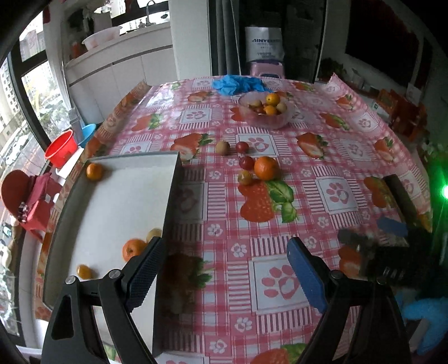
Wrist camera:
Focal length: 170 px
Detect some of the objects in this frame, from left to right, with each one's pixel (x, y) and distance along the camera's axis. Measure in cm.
blue bucket: [88, 131], 124.3 cm
orange fruit: [94, 171], 25.9 cm
orange fruit: [133, 247], 17.4 cm
white tray: [134, 196], 25.4 cm
small yellow fruit: [155, 232], 19.7 cm
blue plastic glove: [228, 85], 45.3 cm
red grape: [241, 147], 29.5 cm
red grape: [246, 162], 27.3 cm
pink plastic bowl: [254, 119], 32.2 cm
orange fruit: [266, 168], 24.9 cm
orange fruit: [270, 110], 33.8 cm
orange fruit: [273, 99], 34.5 cm
small yellow fruit: [281, 107], 34.4 cm

